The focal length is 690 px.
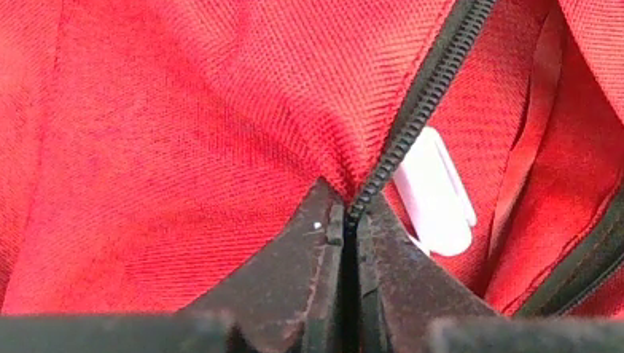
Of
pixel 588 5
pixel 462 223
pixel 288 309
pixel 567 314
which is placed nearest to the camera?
pixel 288 309

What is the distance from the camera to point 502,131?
24.4 cm

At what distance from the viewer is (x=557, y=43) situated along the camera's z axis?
227mm

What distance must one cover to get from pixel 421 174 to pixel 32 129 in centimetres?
14.5

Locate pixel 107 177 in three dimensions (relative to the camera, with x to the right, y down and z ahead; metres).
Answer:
(-0.074, 0.000, 0.258)

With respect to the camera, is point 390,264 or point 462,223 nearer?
point 390,264

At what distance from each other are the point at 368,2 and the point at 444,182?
11.2 centimetres

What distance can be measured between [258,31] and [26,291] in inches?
7.28

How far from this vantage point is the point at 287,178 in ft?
0.811

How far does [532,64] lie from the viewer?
0.235 metres

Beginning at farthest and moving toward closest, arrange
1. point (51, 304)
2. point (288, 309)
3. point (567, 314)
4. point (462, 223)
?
point (51, 304) > point (462, 223) > point (567, 314) > point (288, 309)

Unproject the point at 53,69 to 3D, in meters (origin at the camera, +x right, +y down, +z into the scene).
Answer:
(-0.094, -0.040, 0.255)

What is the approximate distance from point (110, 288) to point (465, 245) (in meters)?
0.132

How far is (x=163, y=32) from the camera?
0.792 feet

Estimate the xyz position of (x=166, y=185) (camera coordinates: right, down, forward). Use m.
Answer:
(-0.052, 0.003, 0.256)

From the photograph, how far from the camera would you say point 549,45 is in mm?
229

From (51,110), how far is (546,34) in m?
0.180

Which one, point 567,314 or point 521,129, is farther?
point 521,129

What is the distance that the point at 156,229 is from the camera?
0.261 meters

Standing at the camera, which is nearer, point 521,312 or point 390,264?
point 390,264

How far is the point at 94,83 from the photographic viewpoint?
0.824ft

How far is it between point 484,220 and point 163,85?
0.126m

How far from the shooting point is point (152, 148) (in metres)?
0.252
